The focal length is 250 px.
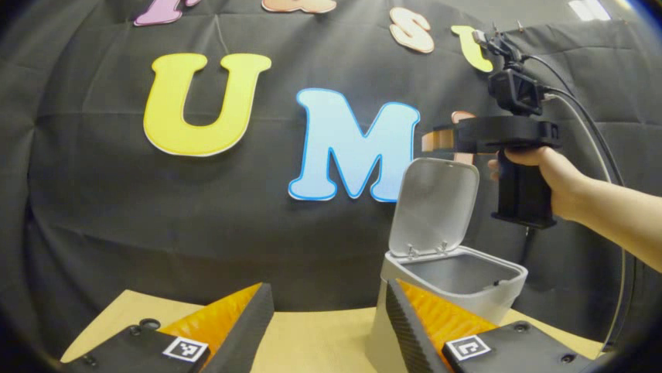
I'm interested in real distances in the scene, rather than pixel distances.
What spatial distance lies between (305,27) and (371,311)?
106.0 centimetres

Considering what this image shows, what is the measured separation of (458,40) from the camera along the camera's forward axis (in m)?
0.845

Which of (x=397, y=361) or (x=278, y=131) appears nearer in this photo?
(x=397, y=361)

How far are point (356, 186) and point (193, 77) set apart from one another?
23.13 inches

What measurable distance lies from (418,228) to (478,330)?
1.387 ft

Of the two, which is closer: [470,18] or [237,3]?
[237,3]

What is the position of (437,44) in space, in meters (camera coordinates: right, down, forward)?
(0.447, -0.663, 0.801)

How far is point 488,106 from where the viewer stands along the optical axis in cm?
87.3

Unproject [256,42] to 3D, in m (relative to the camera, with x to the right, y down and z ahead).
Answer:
(-0.221, -0.487, 0.602)

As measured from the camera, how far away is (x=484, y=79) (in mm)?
874

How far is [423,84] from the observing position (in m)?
0.773

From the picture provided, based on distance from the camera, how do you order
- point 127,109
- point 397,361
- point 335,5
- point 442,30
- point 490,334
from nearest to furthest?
point 490,334, point 397,361, point 127,109, point 335,5, point 442,30

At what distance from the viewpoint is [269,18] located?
60.2cm

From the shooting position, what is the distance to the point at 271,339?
1.666 ft

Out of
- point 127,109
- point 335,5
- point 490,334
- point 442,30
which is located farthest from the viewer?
point 442,30

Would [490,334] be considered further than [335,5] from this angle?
No

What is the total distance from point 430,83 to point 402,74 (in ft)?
0.409

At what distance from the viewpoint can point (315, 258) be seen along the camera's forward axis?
0.685 meters

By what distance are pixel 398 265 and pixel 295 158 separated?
41.0 cm

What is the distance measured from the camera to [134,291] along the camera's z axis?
53.4cm

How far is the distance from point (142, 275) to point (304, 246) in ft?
1.713

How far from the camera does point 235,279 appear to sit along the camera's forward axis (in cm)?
62.9

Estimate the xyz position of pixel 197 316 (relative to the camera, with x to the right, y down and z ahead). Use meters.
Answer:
(-0.064, 0.072, 0.091)
